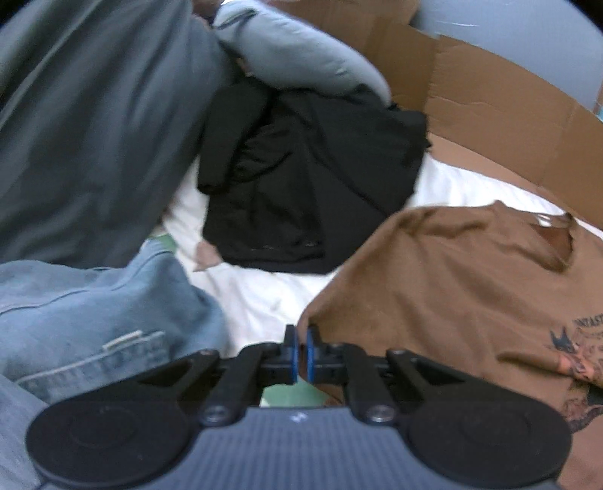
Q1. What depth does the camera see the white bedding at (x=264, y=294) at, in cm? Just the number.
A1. 25.6

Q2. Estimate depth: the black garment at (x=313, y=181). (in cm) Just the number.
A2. 27.3

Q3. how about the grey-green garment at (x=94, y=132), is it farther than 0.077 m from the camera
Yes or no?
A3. Yes.

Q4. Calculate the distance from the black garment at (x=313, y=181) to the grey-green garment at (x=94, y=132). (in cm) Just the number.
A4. 23.0

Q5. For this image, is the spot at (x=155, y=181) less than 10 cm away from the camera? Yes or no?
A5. No.

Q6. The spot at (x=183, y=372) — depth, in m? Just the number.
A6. 0.081

